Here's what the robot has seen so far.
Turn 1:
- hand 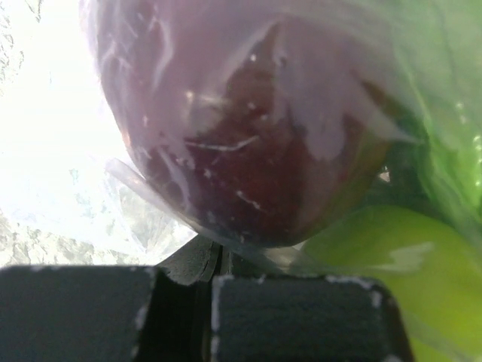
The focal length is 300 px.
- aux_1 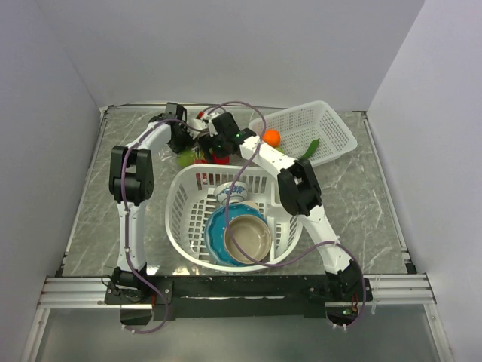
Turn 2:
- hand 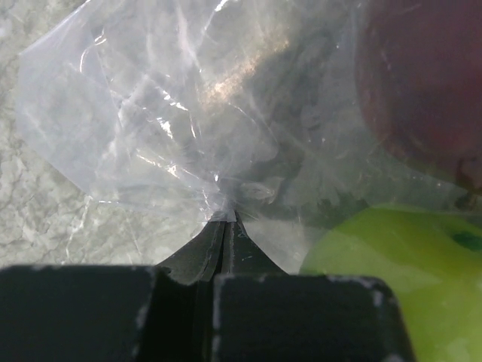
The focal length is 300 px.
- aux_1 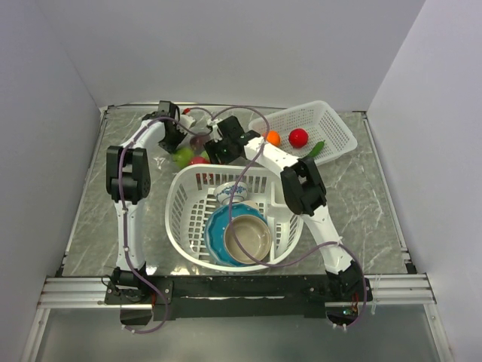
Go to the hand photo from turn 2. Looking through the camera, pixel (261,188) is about 14.2 cm away.
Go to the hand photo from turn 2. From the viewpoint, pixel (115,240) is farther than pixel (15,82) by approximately 3.8 cm.
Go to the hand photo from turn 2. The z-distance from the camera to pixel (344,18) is 10.3 cm.
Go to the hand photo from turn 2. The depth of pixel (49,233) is 19.2 cm.
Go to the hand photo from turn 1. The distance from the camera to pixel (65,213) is 18.3 cm.
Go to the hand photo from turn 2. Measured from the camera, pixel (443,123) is 11.2 cm away.
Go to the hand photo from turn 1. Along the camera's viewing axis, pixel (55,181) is 17.3 cm out.
